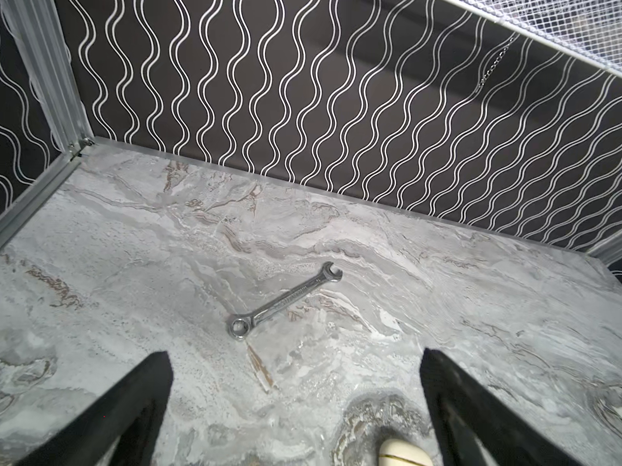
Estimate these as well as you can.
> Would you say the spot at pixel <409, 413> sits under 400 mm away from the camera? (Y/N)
Y
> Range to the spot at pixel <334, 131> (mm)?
460
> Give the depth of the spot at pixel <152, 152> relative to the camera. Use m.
0.446
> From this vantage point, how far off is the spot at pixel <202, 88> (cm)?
39.4
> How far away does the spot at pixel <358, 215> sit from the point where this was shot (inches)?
19.6
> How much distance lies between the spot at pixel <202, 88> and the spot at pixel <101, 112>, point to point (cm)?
18.1
